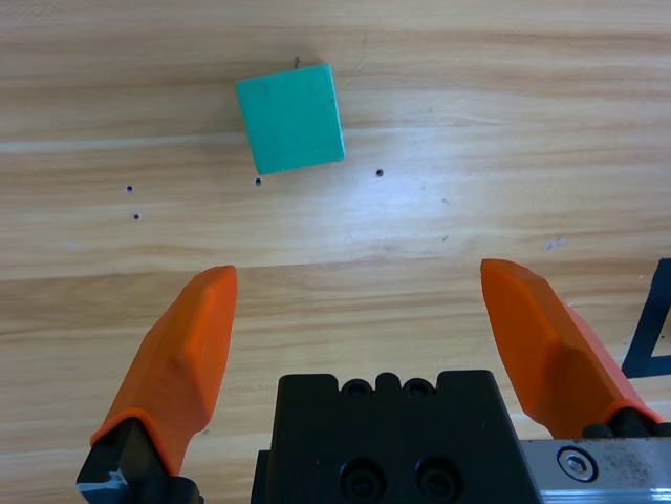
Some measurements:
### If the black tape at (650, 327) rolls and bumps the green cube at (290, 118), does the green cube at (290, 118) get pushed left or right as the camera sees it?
left

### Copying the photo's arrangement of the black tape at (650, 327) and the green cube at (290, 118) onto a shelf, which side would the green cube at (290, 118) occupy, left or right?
left

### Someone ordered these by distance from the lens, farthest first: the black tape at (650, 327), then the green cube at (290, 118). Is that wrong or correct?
correct

